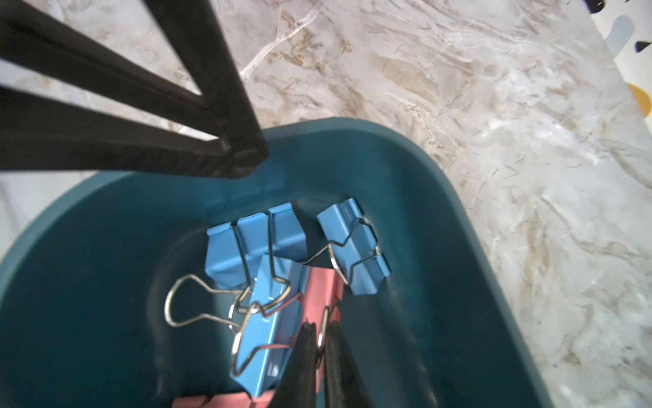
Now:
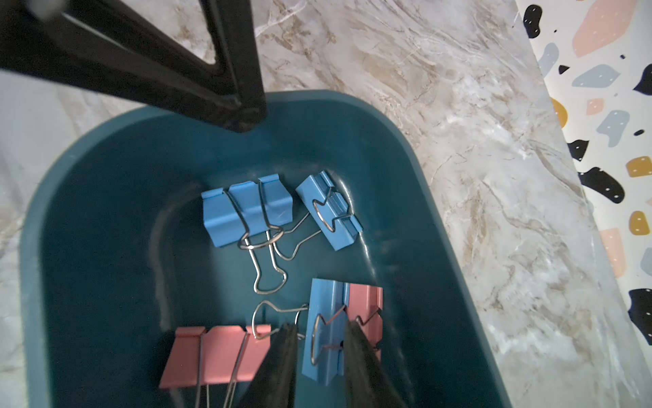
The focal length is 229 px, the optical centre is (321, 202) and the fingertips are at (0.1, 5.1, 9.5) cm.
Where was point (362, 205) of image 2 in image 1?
[390, 243]
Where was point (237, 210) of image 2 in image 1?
[241, 252]
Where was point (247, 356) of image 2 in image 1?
out of view
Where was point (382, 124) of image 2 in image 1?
[405, 149]
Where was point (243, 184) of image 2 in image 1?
[252, 217]
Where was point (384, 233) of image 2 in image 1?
[417, 275]
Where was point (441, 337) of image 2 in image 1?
out of view
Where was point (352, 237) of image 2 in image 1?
[376, 284]
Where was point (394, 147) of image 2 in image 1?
[422, 175]
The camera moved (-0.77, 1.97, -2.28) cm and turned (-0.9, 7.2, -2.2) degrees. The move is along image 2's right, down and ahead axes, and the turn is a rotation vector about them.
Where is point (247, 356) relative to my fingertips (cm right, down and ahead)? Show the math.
Same point in image 1: out of view, so can't triangulate
Depth ≈ 12.2 cm
Right of the camera ≈ -3.9 cm
Down from the camera ≈ 7.7 cm
From the fingertips = (right, down, depth) - fingertips = (-3.9, 7.7, 12.2) - (0.1, 5.1, 9.5) = (-4.0, 2.6, 2.7) cm
Between the fingers? no
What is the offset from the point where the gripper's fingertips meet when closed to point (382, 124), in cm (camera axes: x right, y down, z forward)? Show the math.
Same point in image 1: (405, 149)
Lens distortion: small
Without the rotation = (405, 149) rotated by (0.9, -7.2, 2.2) degrees = (376, 150)
Disparity in y = 150 - 124 = 26 px
Pixels from centre = 150 - 202 = -52 px
Depth = (focal length * move down - pixels from centre * move ahead) / disparity = (229 * 1.97 - (-52) * (-2.28)) / 26 = (451.13 - 118.56) / 26 = 332.57 / 26 = 12.8 cm
Right of the camera ≈ 3.4 cm
Down from the camera ≈ -4.1 cm
From the fingertips = (right, down, depth) - fingertips = (3.4, -4.1, 12.8) - (0.1, 5.1, 9.5) = (3.3, -9.2, 3.3) cm
Between the fingers? no
